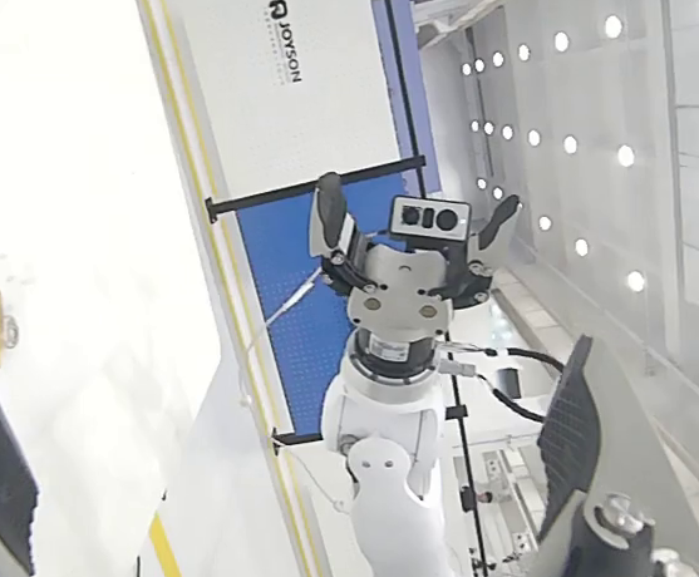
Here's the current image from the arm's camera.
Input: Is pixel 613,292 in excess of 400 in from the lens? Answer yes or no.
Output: No.
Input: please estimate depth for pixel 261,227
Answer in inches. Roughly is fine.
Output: 118
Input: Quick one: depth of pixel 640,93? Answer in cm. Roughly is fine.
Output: 536
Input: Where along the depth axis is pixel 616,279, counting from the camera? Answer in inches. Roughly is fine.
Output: 247
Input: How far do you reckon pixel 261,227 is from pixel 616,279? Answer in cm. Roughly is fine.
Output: 453
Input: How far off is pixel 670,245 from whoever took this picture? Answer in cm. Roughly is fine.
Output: 540
